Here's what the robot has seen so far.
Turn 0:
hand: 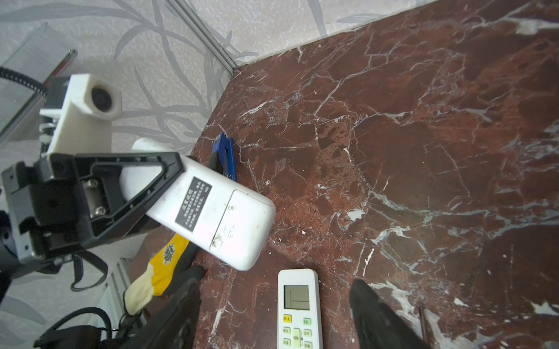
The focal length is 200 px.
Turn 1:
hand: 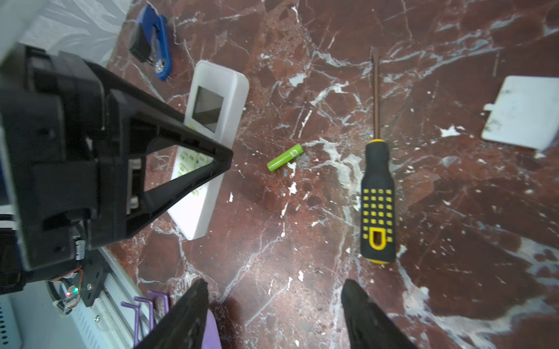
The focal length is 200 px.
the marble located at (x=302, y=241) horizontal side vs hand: right
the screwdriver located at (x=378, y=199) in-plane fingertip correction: right 0.085 m, then up 0.002 m
